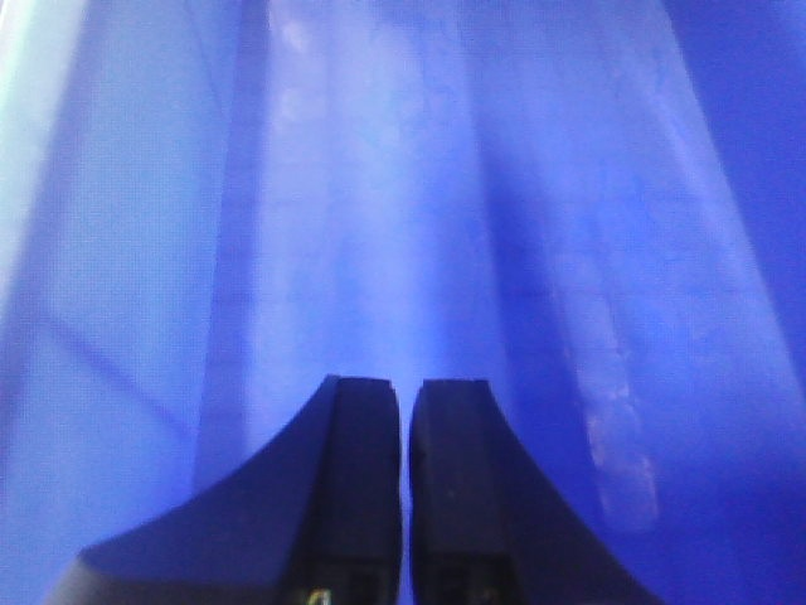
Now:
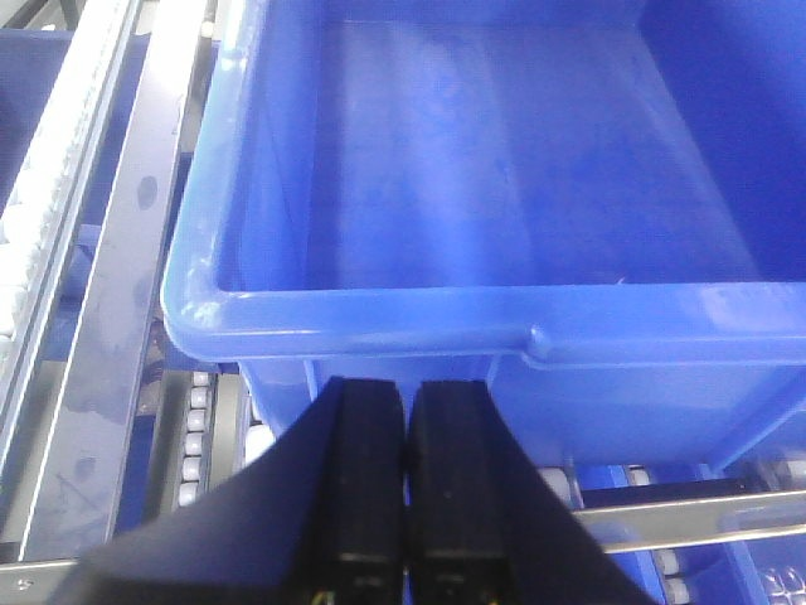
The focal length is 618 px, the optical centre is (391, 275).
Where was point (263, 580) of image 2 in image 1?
on the gripper
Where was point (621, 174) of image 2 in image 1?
[632, 244]
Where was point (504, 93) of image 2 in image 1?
[482, 110]
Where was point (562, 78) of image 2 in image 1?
[560, 84]
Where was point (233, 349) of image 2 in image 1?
out of view
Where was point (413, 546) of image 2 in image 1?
on the gripper
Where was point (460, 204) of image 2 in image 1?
[417, 297]
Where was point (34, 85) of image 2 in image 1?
out of view
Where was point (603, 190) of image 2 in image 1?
[608, 271]
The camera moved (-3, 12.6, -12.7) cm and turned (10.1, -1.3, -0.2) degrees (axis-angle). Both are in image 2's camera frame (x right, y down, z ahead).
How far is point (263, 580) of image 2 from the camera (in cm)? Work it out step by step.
Same point in image 1: it moves with the camera, so can't triangulate
Depth: about 5.6 cm
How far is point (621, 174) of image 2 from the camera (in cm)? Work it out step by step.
Same point in image 1: (632, 244)
Lens distortion: small
With the camera's turn undone = (632, 244) rotated by (-10.1, 1.3, 0.2) degrees = (650, 354)
Parallax in y = 354 - 174 = 180 px
Pixels from centre = 354 - 275 = 79 px
Depth = (focal length * move down - pixels from centre * move ahead) / parallax = (618 * 12.6 - 79 * (-12.7)) / 180 = (7786.8 - (-1003.3)) / 180 = 8790.1 / 180 = 48.8 cm
